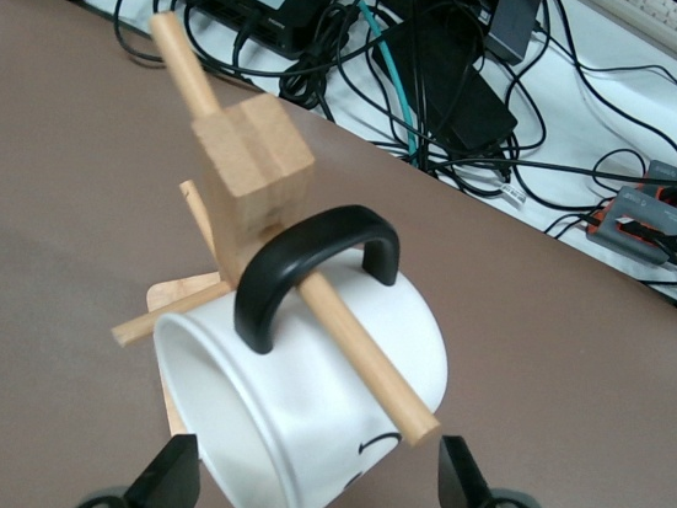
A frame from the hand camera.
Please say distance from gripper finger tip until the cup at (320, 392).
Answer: 1.2 inches
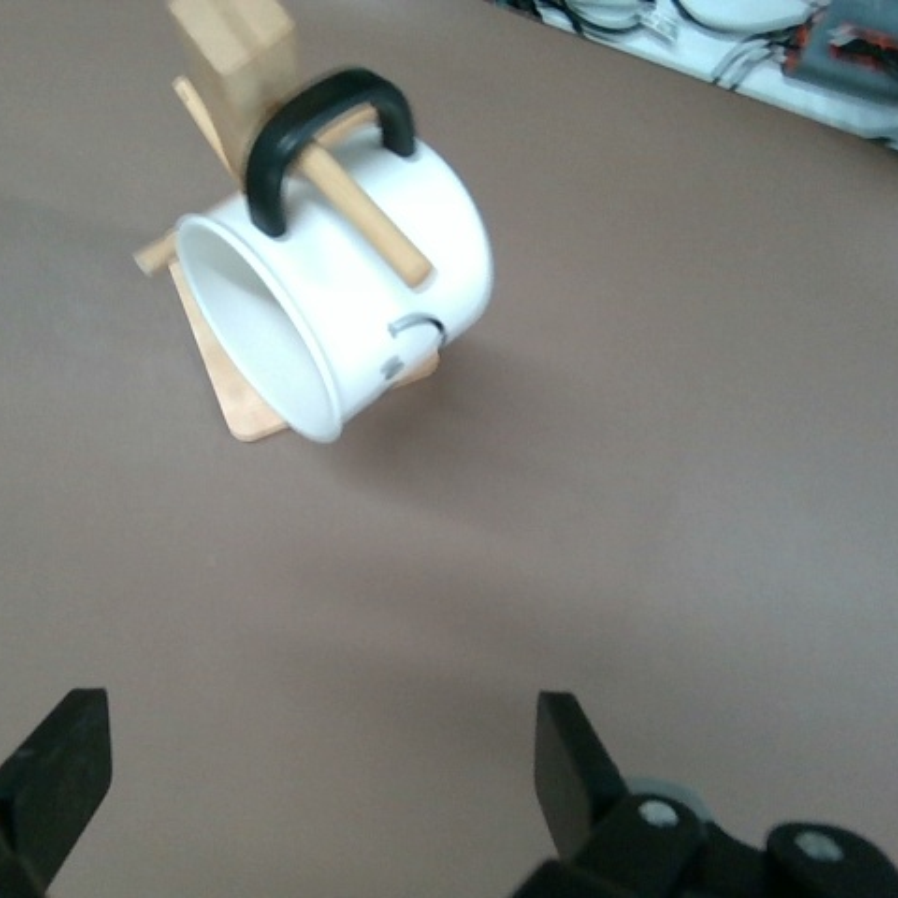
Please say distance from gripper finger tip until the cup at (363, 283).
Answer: 5.6 inches
